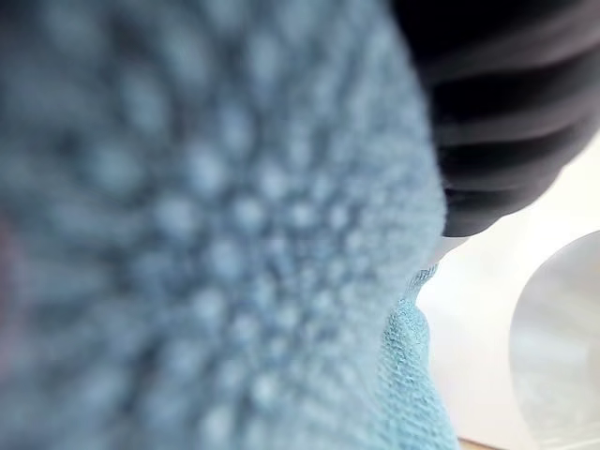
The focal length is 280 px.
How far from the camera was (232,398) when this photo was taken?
0.149 ft

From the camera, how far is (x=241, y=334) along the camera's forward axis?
47mm

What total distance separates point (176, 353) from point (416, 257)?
0.191 ft

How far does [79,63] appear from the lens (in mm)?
34

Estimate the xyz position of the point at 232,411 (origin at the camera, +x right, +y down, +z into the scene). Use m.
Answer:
(-0.012, 0.028, 0.046)

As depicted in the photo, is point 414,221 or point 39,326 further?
point 414,221

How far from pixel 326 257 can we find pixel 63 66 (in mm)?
45

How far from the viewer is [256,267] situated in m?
0.047

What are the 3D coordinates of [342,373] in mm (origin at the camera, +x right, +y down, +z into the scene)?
(7, 30, 60)

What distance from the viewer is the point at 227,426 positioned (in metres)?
0.045

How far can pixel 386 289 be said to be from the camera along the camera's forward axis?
0.069 metres

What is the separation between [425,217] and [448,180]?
0.011 metres

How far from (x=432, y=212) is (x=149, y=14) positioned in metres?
0.064

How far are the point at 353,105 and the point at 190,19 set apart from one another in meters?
0.026

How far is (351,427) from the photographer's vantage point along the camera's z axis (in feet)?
0.203

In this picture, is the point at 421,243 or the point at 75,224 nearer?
the point at 75,224

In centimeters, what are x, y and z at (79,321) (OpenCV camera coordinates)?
(-3.0, 1.1, 3.7)

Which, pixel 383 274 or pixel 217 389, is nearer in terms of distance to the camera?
pixel 217 389

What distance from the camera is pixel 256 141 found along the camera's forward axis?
4.3 centimetres

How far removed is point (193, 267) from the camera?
0.143ft
